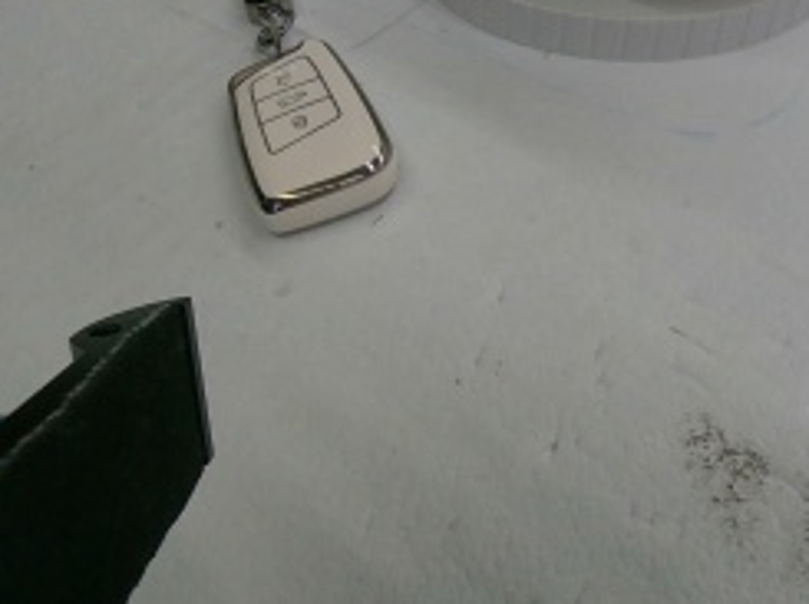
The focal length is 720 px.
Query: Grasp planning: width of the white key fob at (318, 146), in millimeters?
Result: Probably around 37 millimeters.
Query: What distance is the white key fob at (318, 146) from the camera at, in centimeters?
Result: Around 19.3 centimeters.
